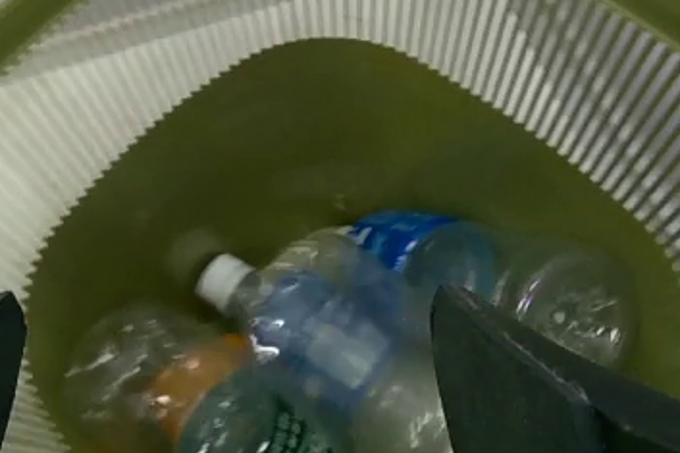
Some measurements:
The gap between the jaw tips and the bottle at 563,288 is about 8.5 in.
